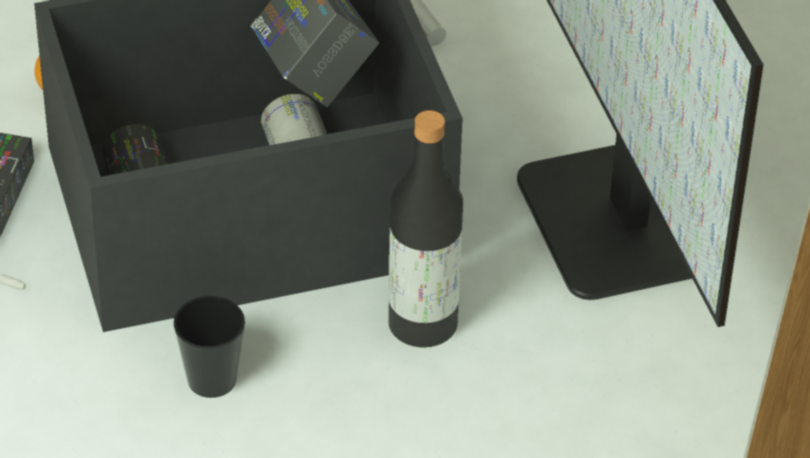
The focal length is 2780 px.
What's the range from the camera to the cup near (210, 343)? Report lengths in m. Roughly 2.97 m
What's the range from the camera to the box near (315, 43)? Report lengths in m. Roughly 2.99 m
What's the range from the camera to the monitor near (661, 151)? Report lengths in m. Roughly 2.91 m
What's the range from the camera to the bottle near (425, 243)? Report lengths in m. Roughly 2.89 m
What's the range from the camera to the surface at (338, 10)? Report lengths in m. Roughly 3.01 m
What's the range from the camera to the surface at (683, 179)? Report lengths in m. Roughly 2.86 m
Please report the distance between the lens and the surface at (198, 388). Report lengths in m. Roughly 2.94 m
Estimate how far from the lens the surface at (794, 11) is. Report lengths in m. Roughly 3.40 m
